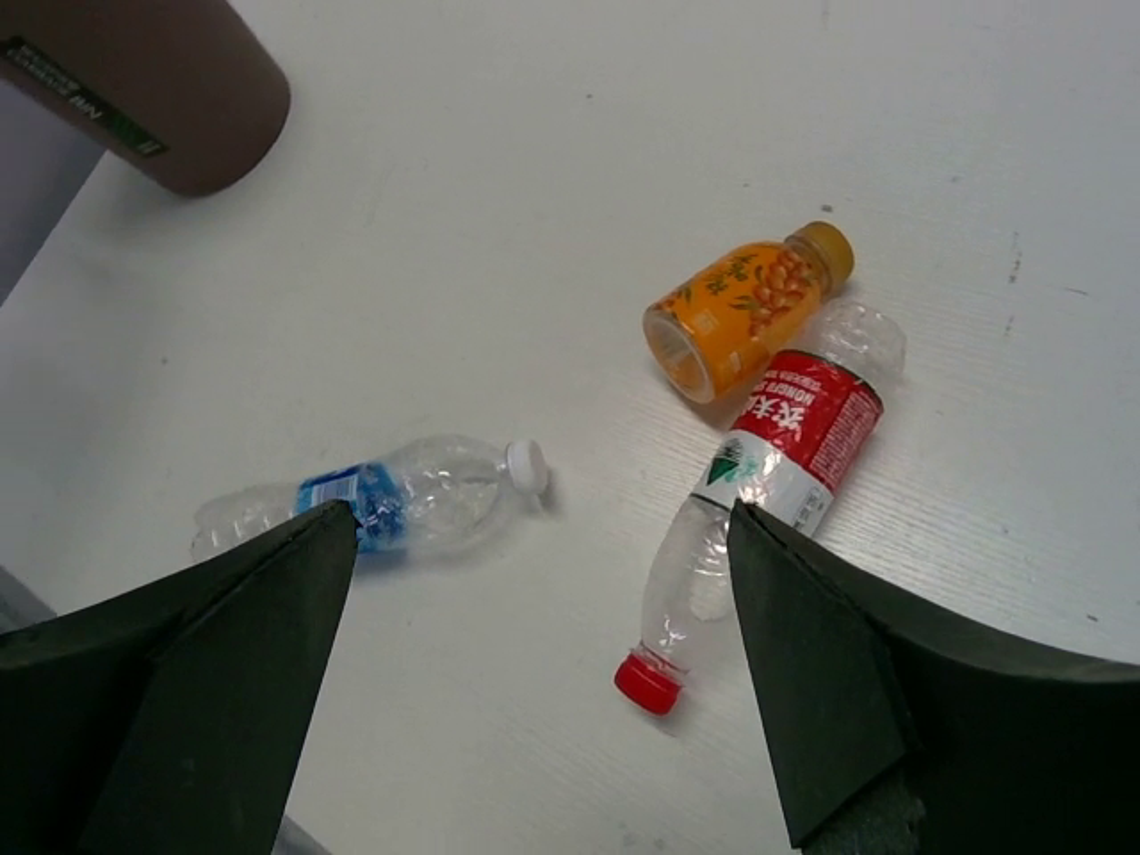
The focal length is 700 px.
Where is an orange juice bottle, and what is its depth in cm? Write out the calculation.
Position in the image: (715, 330)
Endpoints: (662, 366), (848, 242)
Size in the image = sqrt((848 - 662)^2 + (366 - 242)^2) = 224 px
True size ≈ 12.4 cm
Distance = focal length * true size / size in the image = 700 * 12.4 / 224 = 38.8 cm
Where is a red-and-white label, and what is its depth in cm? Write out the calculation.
Position in the image: (793, 444)
Endpoints: (742, 415), (843, 474)
Size in the image = sqrt((843 - 742)^2 + (474 - 415)^2) = 117 px
True size ≈ 5.7 cm
Distance = focal length * true size / size in the image = 700 * 5.7 / 117 = 34.1 cm
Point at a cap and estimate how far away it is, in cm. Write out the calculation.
Position in the image: (638, 681)
Endpoints: (619, 666), (673, 705)
Size in the image = sqrt((673 - 619)^2 + (705 - 666)^2) = 67 px
True size ≈ 3.1 cm
Distance = focal length * true size / size in the image = 700 * 3.1 / 67 = 32.4 cm
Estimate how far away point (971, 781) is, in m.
0.06
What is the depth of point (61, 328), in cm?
64.5
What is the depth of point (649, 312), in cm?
38.2
